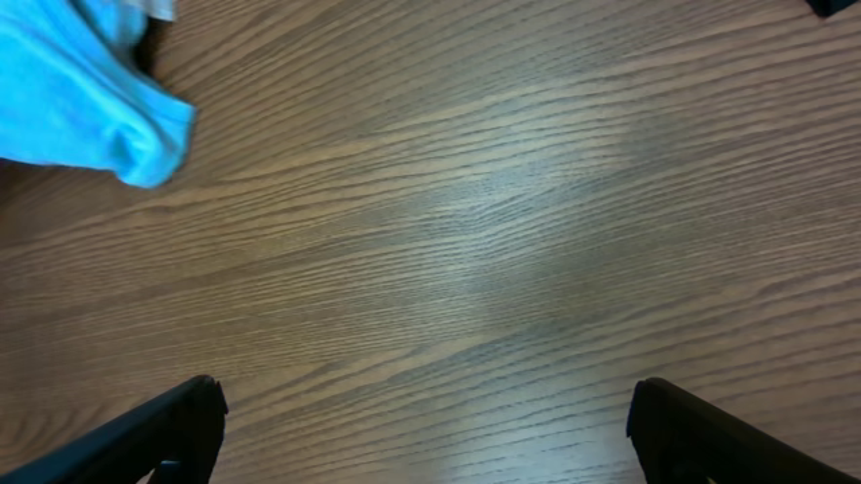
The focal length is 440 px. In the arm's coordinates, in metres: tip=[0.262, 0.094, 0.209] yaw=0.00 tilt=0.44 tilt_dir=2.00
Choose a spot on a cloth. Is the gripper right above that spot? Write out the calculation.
Cloth: at (90, 116)
Going straight down, the gripper lands at: (488, 280)
Offset right in the picture ≈ -0.299 m
Offset up in the picture ≈ 0.121 m
Picture right, in the arm's axes = (cos(yaw), sin(yaw)) = (cos(0.00), sin(0.00)) = (1.000, 0.000)
Picture up, in the arm's axes = (-sin(yaw), cos(yaw)) = (0.000, 1.000)
Move = offset right × picture right + offset up × picture up = -0.299 × (1.000, 0.000) + 0.121 × (0.000, 1.000) = (-0.299, 0.121) m
New position = tip + move = (0.262, 0.094) + (-0.299, 0.121) = (-0.037, 0.215) m
Length of the move = √((-0.299)² + 0.121²) = 0.323 m
Lined up (within 0.02 m)? 0.323 ≥ 0.02, so no
